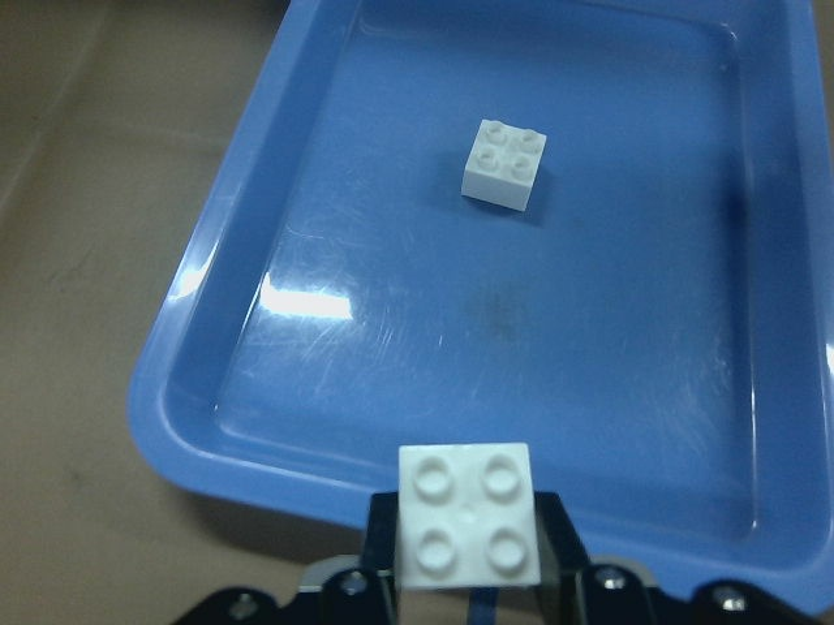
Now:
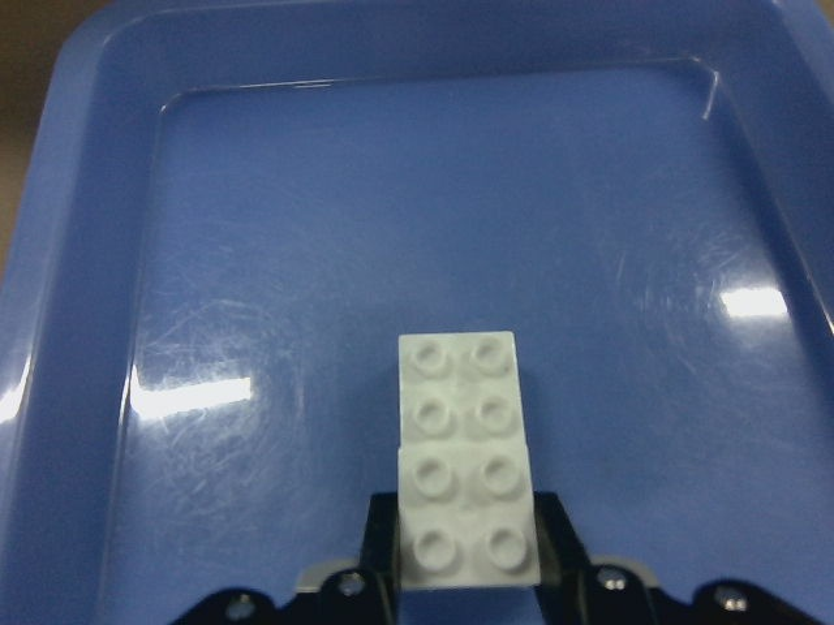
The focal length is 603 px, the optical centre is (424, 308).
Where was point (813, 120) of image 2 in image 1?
[778, 69]
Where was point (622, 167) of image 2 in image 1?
[649, 77]
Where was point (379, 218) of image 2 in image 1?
[486, 68]
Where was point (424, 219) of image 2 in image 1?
[513, 75]
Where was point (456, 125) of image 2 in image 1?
[551, 28]
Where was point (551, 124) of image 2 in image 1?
[613, 42]
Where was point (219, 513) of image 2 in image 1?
[357, 188]
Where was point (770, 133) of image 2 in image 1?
[754, 78]
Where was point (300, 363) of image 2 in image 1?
[418, 131]
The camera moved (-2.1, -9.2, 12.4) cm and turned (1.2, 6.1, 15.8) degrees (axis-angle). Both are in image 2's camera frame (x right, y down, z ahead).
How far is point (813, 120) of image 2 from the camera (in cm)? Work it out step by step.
In image 1: (778, 69)
Lens distortion: small
Corrected for the turn = (778, 69) rotated by (-1.2, -6.1, -15.8) degrees = (624, 21)
Disparity in x = 624 − 813 = -189 px
Pixels from centre = 624 − 424 = 200 px
Depth = (focal length × move right − pixels from centre × move ahead) ÷ disparity = (603 × (-2.1) − 200 × 12.4) ÷ (-189) = (-1266.3 − 2480) ÷ (-189) = -3746.3 ÷ (-189) = 19.8 cm
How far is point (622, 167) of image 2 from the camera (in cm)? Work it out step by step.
In image 1: (649, 77)
Lens distortion: small
Corrected for the turn = (649, 77) rotated by (-1.2, -6.1, -15.8) degrees = (511, 55)
Disparity in y = 55 − 167 = -112 px
Pixels from centre = 55 − 308 = -253 px
Depth = (focal length × move down − pixels from centre × move ahead) ÷ disparity = (603 × (-9.2) − (-253) × 12.4) ÷ (-112) = (-5547.6 − (-3137.2)) ÷ (-112) = -2410.4 ÷ (-112) = 21.5 cm
